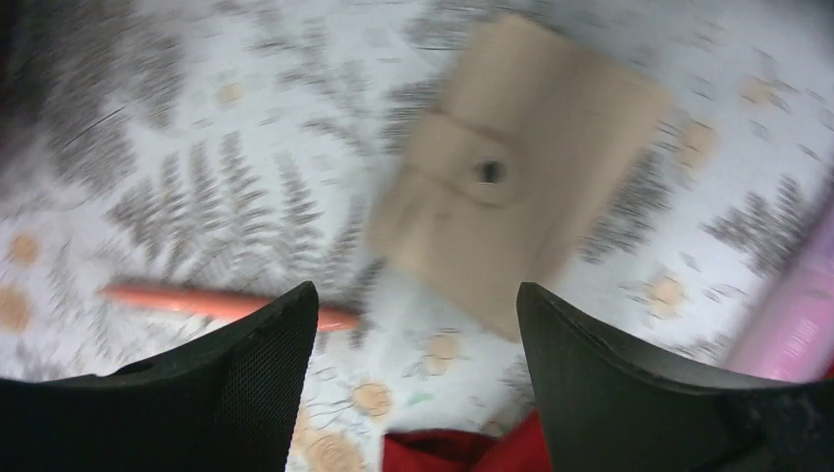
(1) Is the tan snap wallet at [531, 137] too wide to fit in the gripper, which opens to 0.14 metres? Yes or no?
Solution: no
(2) Looking at the frame, which way is the orange-red pen at [221, 305] from the tan snap wallet at [531, 137], up or down?
Solution: down
(3) Answer right or left: where is the orange-red pen at [221, 305] relative to the tan snap wallet at [531, 137] in the photo?
Solution: left
